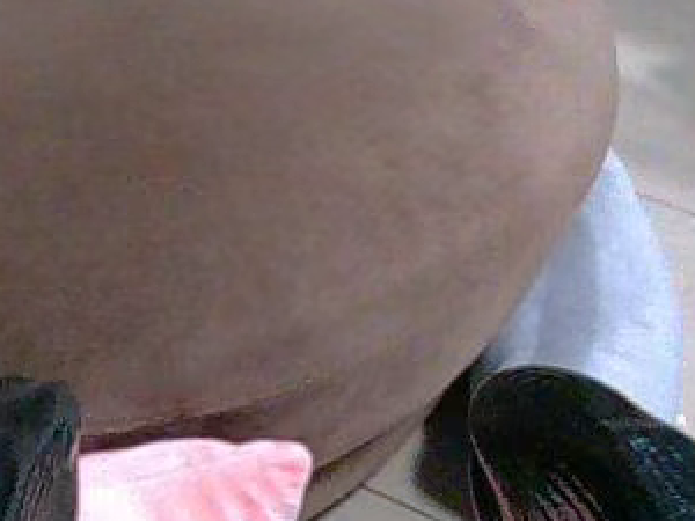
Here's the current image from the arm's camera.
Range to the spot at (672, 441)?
8.0 cm
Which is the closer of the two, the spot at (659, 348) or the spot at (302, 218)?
The spot at (302, 218)
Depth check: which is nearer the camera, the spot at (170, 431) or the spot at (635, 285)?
The spot at (170, 431)
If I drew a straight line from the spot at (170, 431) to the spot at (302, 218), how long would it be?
13.9 cm
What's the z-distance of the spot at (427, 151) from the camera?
58.9 cm
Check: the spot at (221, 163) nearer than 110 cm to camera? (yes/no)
Yes
